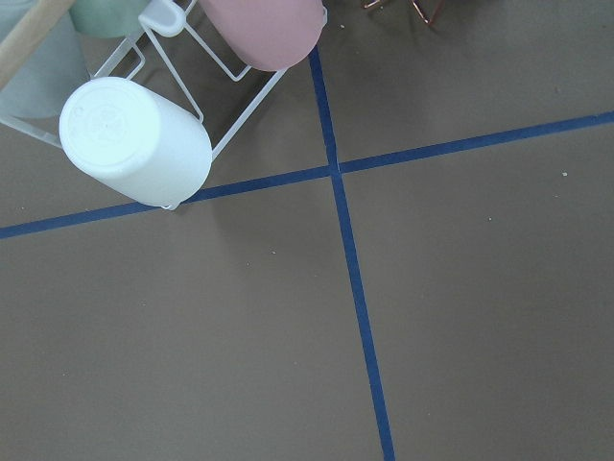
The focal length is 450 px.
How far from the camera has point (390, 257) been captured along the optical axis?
15.58 inches

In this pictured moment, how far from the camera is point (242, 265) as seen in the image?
1.317 feet

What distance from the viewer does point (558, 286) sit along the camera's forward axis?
38.8 cm

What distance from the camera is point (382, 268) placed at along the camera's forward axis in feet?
1.299

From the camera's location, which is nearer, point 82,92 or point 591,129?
point 82,92

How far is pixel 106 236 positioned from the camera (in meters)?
0.408

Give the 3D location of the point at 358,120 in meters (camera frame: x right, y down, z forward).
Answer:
(0.046, -0.101, 0.402)

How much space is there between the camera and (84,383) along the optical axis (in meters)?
0.404

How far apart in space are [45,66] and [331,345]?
0.993ft

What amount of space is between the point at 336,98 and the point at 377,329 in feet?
0.690

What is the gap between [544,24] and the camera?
0.397 meters

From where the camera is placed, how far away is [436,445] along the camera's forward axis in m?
0.388

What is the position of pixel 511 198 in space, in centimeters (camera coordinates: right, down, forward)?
(18.0, -3.1, 39.3)

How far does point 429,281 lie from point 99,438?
328 mm

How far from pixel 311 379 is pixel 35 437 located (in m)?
0.258

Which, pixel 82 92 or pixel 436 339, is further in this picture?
pixel 436 339

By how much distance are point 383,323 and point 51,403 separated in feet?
1.016

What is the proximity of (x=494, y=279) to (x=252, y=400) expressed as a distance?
23.8 cm

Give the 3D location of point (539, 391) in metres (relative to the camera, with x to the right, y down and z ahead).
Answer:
(0.201, 0.137, 0.386)

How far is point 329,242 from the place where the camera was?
0.399m

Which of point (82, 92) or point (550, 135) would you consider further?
point (550, 135)
